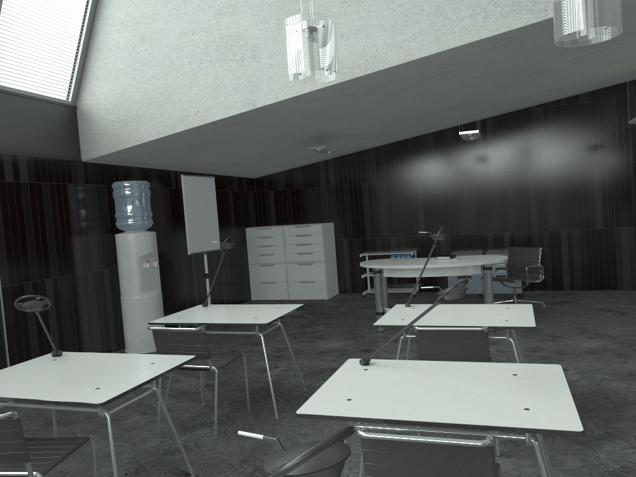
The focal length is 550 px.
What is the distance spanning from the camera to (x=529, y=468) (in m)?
2.77

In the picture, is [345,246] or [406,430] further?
[345,246]

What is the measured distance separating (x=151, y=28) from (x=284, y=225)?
448cm

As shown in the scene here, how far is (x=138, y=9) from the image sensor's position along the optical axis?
5229 millimetres

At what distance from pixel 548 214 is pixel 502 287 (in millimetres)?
1299

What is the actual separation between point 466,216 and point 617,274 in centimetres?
219

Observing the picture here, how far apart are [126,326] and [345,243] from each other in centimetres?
408

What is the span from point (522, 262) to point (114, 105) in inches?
199

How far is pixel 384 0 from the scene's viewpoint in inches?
177

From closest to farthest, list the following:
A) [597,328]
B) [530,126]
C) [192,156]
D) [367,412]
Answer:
[367,412] < [597,328] < [192,156] < [530,126]

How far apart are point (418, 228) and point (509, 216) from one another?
1328 millimetres

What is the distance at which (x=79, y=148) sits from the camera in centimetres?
547

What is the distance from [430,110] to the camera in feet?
21.8

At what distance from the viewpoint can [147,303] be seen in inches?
223

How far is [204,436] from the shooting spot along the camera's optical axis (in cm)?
343

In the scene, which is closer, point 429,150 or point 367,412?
point 367,412

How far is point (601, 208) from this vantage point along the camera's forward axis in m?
7.65

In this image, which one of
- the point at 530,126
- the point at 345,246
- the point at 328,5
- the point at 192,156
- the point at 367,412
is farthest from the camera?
the point at 345,246

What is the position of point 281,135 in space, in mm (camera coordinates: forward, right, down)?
(6237, -411, -1171)

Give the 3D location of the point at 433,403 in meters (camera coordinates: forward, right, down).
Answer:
(1.91, 0.40, 0.57)

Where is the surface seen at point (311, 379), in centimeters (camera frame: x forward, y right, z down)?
(445, -5, 114)

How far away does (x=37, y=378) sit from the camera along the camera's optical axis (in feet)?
8.30

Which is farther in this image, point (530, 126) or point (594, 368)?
point (530, 126)
